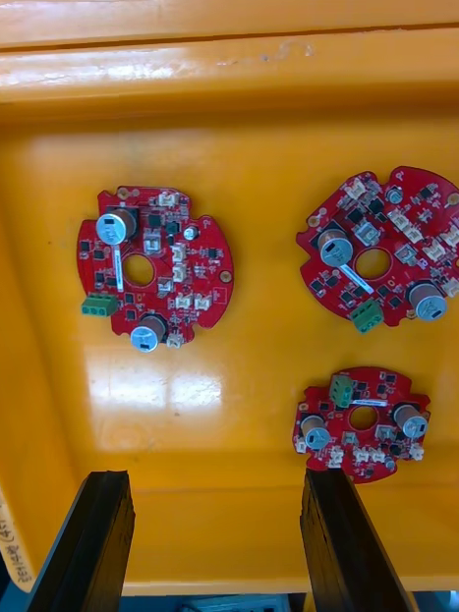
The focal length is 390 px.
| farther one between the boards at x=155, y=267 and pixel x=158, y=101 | The boards at x=155, y=267. |
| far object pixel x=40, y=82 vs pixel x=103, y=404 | Pixel x=103, y=404. |
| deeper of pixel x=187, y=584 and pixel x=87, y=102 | Pixel x=187, y=584. |
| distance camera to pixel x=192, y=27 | 121 mm. |
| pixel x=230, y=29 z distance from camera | 122 mm. |
